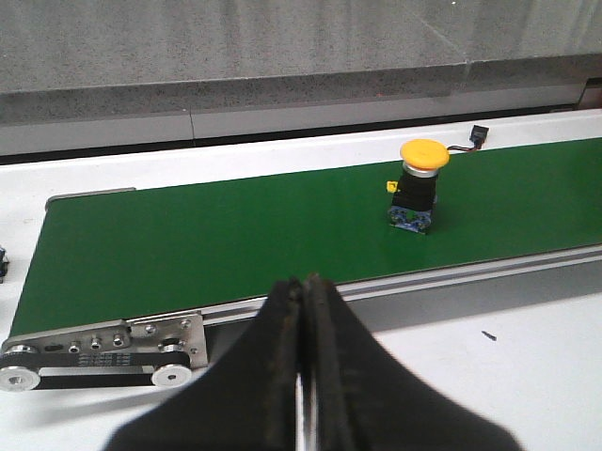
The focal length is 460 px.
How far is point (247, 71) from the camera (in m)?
0.582
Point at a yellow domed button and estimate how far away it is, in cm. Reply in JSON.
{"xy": [423, 154], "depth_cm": 36.4}
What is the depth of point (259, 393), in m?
0.064
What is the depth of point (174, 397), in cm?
6.3
